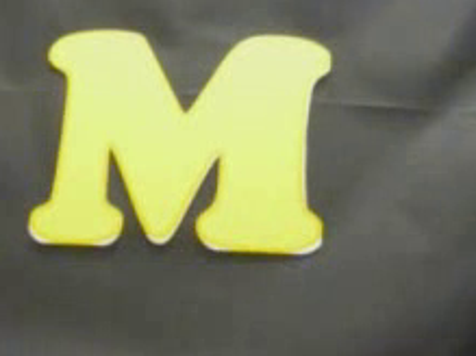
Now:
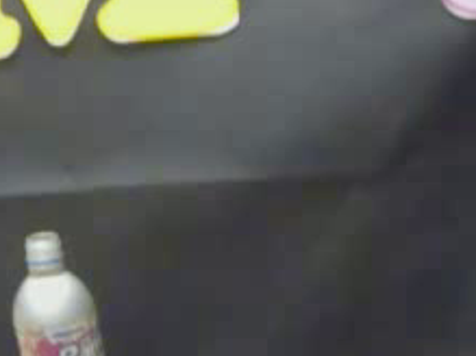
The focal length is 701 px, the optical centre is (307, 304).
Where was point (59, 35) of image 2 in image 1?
[159, 234]
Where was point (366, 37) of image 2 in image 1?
[426, 272]
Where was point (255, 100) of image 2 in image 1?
[326, 319]
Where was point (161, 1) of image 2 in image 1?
[255, 217]
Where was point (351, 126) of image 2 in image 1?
[405, 344]
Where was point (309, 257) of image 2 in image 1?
out of view
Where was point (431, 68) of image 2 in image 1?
out of view
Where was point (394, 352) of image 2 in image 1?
out of view
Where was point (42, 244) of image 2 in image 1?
out of view
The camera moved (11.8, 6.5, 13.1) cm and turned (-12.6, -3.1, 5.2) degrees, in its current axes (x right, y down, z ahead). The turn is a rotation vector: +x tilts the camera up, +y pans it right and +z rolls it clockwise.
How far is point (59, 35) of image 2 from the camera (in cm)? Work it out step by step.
Same point in image 1: (159, 234)
Lens distortion: too large to triangulate
Depth by eye ≈ 68.2 cm
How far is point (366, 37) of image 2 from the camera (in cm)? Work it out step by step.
Same point in image 1: (426, 272)
Lens distortion: too large to triangulate
Depth by eye ≈ 68.0 cm
